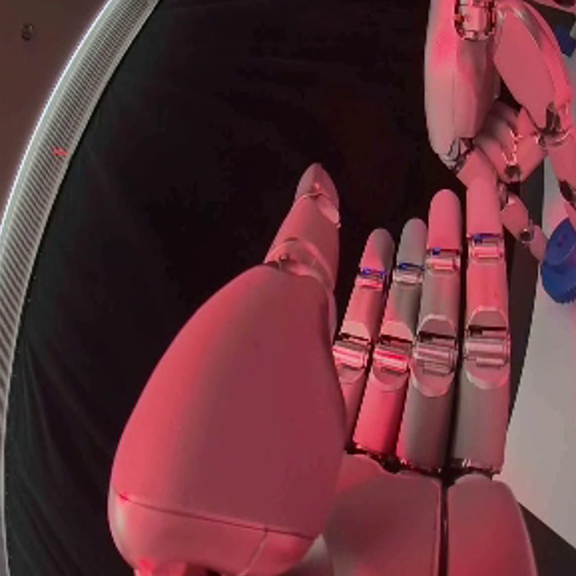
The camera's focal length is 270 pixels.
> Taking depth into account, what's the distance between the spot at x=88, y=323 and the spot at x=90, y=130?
72.8 centimetres
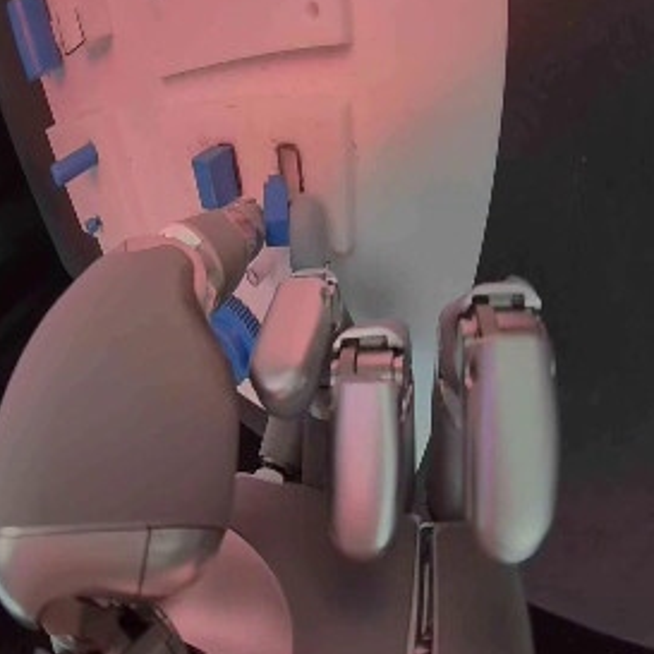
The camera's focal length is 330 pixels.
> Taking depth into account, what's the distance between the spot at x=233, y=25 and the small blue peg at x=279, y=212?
6.4 centimetres
